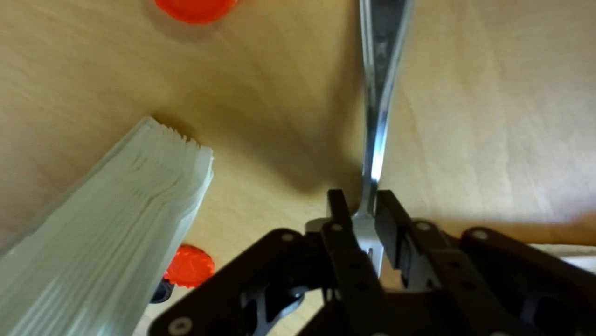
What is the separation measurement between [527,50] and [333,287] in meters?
0.116

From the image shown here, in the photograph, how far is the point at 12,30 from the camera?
0.452 feet

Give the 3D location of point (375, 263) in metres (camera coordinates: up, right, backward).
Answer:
(-0.052, 0.043, -0.187)

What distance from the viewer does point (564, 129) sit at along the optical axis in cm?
14.8

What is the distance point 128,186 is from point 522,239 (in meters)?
0.193

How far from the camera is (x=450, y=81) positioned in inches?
5.48

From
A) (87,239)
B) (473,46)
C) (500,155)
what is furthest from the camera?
(500,155)

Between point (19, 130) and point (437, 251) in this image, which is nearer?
point (437, 251)

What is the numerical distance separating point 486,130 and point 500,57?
32 mm

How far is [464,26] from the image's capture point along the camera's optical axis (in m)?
0.128

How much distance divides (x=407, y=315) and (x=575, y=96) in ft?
0.400

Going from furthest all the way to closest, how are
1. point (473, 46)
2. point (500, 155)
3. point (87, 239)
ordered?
point (500, 155) > point (473, 46) > point (87, 239)

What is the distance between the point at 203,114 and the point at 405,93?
0.088 metres

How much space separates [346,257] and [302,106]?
0.073m

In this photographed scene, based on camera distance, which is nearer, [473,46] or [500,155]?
[473,46]

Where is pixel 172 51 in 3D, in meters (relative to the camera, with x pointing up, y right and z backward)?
(0.047, -0.051, -0.139)

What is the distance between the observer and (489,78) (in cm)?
13.8

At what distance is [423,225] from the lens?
0.127 metres

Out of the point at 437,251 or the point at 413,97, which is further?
the point at 413,97

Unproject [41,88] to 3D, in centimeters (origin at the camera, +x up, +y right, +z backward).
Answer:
(3.5, -11.2, -15.1)

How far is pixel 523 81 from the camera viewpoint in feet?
0.452

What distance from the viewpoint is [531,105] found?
5.62 inches

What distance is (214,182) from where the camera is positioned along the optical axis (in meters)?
0.174
